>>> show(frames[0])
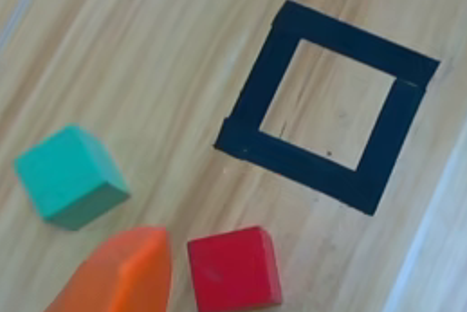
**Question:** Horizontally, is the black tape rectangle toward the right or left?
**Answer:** right

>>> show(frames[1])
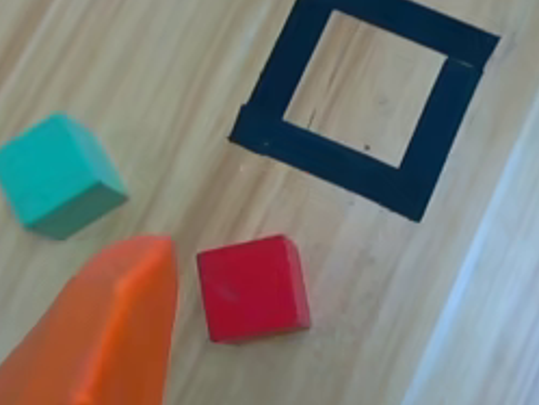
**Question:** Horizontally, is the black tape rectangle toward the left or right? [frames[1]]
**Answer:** right

